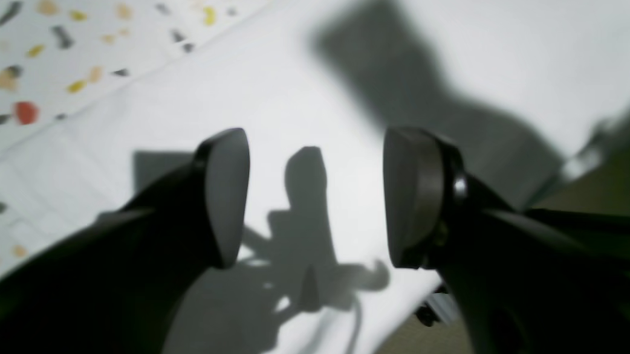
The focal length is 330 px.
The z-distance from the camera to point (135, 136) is 199 mm.
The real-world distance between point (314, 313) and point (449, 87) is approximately 168 mm.
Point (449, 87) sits 211 mm from the camera.
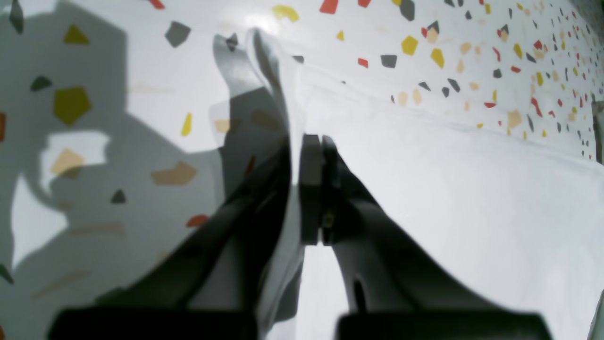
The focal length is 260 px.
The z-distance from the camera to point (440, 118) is 161 mm.
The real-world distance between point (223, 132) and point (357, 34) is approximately 92 mm.
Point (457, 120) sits 168 mm from the camera.
